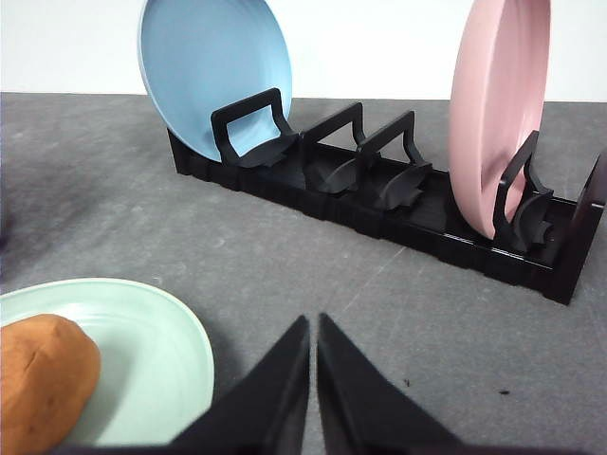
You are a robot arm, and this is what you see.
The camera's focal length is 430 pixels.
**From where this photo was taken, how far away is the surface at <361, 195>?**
14.4in

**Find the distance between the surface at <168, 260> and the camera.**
13.9in

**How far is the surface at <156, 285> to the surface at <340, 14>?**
19.7in

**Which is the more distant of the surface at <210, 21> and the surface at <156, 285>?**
the surface at <210, 21>

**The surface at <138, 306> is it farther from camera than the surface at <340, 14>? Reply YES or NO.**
NO

